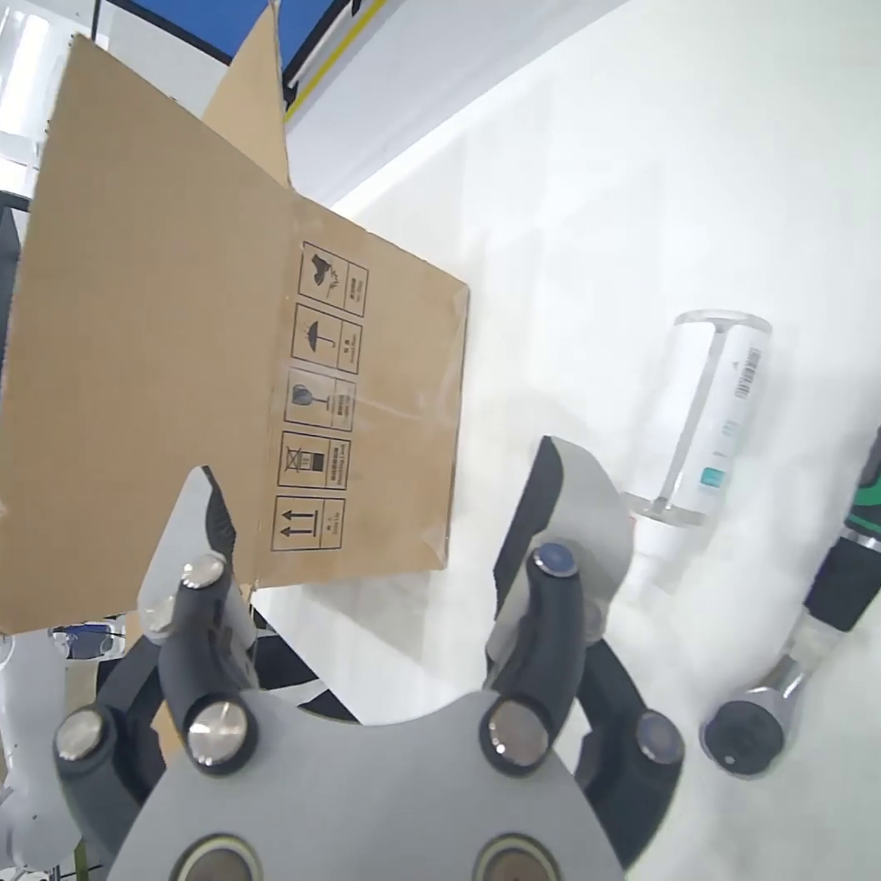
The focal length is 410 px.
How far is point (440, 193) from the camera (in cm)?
38.7
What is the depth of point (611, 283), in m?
0.249
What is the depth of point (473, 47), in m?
1.345
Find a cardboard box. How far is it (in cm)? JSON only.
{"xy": [193, 313], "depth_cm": 20.9}
